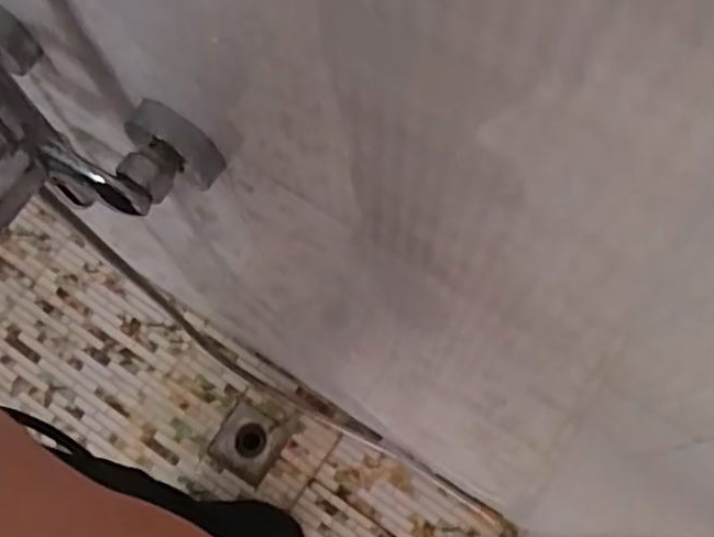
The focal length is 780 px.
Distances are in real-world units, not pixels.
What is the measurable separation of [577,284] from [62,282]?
3.940 ft

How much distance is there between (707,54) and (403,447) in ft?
3.587

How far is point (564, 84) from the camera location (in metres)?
0.202

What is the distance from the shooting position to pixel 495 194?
279 millimetres

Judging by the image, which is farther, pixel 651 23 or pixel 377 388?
pixel 377 388

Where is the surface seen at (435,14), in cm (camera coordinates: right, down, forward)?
(2.1, -6.7, 20.6)

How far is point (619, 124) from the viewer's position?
0.206m

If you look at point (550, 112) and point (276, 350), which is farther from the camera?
point (276, 350)

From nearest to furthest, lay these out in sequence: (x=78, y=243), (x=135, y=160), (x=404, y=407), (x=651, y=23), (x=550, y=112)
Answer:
1. (x=651, y=23)
2. (x=550, y=112)
3. (x=135, y=160)
4. (x=404, y=407)
5. (x=78, y=243)

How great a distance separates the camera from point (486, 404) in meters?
1.169

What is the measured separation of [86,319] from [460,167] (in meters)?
1.172

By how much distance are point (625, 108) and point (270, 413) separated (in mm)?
1114

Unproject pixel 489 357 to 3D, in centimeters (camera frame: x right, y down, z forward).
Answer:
(19.6, 13.1, 115.6)

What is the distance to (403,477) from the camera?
3.973ft

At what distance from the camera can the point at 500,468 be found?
1.179 meters

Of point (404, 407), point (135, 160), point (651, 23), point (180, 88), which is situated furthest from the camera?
point (404, 407)

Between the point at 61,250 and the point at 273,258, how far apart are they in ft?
1.368

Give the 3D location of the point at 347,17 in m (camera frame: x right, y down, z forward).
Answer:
(-0.003, -0.074, 0.229)

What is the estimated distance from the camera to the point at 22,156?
0.428m

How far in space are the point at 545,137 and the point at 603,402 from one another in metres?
0.961

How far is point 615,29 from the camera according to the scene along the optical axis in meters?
0.176

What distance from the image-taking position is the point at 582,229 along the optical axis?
0.267m

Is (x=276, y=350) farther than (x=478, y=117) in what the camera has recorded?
Yes
